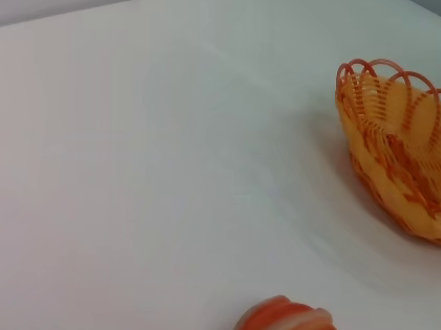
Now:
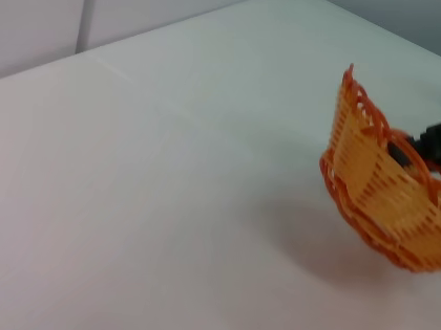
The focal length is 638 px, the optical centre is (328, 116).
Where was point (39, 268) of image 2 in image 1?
[98, 172]
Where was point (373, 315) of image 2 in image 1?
[398, 245]
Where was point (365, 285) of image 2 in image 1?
[392, 220]
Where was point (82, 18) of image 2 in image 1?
out of view
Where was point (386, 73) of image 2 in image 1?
[420, 45]
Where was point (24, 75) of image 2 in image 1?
[85, 14]
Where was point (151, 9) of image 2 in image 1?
out of view
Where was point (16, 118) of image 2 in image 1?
[78, 49]
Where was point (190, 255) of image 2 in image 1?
[232, 176]
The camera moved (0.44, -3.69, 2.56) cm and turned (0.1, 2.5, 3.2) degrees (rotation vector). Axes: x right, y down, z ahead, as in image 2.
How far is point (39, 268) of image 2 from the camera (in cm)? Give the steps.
Same point in image 1: (98, 172)
Lens distortion: small
With the camera's turn undone = (98, 172) rotated by (-0.1, -2.5, -3.2) degrees = (70, 188)
Shift in y = 188 − 268 = -80 px
Pixels from centre = 188 − 116 = 72 px
Depth = (focal length × move down − pixels from centre × move ahead) / shift = (638 × (-3.69) − 72 × 2.56) / (-80) = (-2354.22 − 184.32) / (-80) = -2538.54 / (-80) = 31.7 cm
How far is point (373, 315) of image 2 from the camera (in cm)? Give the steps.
Same point in image 1: (398, 245)
Lens distortion: small
With the camera's turn undone = (398, 245) rotated by (-0.1, -2.5, -3.2) degrees = (377, 242)
Shift in y = 242 − 315 = -73 px
Pixels from centre = 242 − 116 = 126 px
Depth = (focal length × move down − pixels from centre × move ahead) / shift = (638 × (-3.69) − 126 × 2.56) / (-73) = (-2354.22 − 322.56) / (-73) = -2676.78 / (-73) = 36.7 cm
